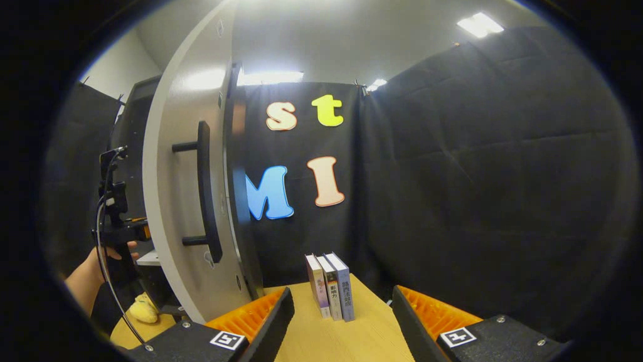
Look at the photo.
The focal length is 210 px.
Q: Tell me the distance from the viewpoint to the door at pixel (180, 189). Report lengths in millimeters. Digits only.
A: 161
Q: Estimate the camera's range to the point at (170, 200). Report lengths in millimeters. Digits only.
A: 134
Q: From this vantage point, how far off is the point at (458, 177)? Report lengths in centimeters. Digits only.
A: 62.4
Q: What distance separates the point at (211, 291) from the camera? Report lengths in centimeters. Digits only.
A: 17.4
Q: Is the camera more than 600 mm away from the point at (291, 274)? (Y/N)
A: Y.
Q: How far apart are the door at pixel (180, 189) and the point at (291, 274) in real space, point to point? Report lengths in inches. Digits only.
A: 37.5
